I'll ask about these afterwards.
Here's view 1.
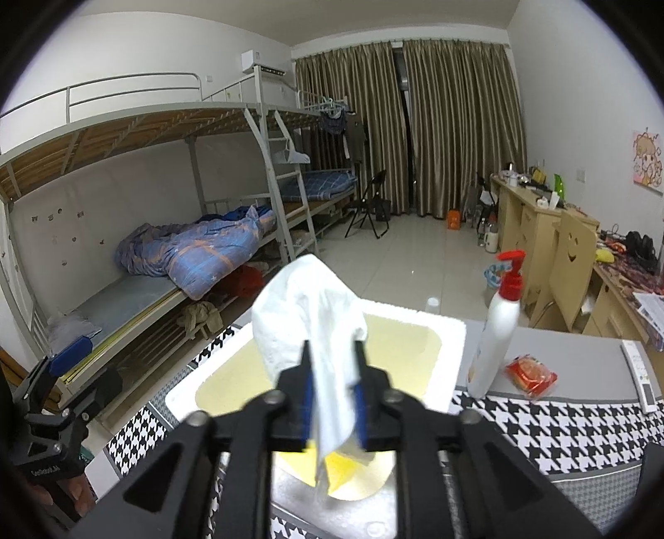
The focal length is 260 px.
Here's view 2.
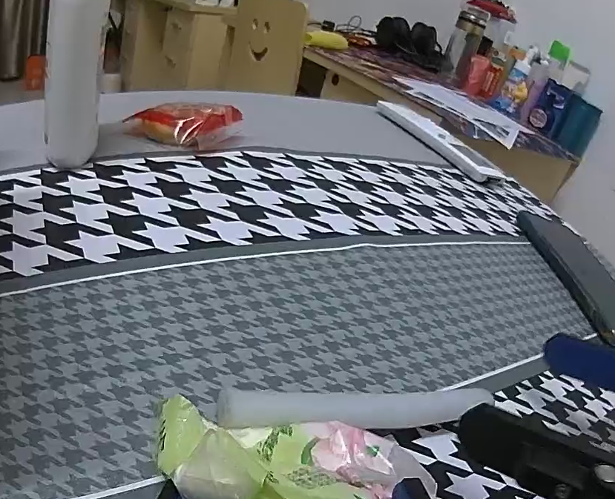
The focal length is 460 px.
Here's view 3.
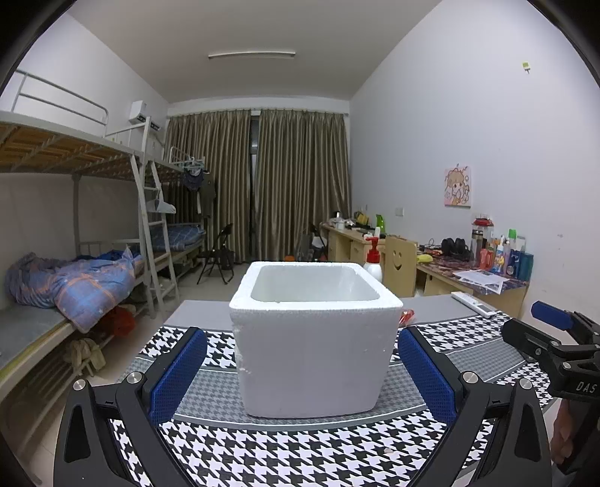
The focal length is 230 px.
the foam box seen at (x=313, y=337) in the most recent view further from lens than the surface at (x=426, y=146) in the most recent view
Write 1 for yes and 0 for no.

0

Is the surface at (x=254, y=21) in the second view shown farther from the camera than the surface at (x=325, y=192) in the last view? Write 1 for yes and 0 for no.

0

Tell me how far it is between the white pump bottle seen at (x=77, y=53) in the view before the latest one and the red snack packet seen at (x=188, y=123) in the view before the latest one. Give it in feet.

about 0.3 feet

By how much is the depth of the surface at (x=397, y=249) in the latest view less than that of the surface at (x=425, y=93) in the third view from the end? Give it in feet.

4.1 feet

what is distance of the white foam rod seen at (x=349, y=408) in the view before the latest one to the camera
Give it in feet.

about 0.5 feet

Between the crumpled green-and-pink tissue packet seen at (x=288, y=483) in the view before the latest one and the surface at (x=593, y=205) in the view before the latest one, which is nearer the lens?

the crumpled green-and-pink tissue packet seen at (x=288, y=483) in the view before the latest one

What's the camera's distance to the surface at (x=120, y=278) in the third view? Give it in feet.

about 3.6 feet

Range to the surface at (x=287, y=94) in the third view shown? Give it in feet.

about 10.9 feet

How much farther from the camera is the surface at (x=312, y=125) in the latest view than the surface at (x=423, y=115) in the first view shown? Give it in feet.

2.5 feet

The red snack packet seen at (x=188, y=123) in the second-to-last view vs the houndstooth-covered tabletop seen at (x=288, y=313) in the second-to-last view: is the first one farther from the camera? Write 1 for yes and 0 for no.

1

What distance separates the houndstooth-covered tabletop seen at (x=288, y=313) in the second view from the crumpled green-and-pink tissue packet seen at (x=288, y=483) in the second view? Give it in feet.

about 0.3 feet

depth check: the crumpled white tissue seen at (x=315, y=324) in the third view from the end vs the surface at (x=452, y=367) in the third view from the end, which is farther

the surface at (x=452, y=367) in the third view from the end

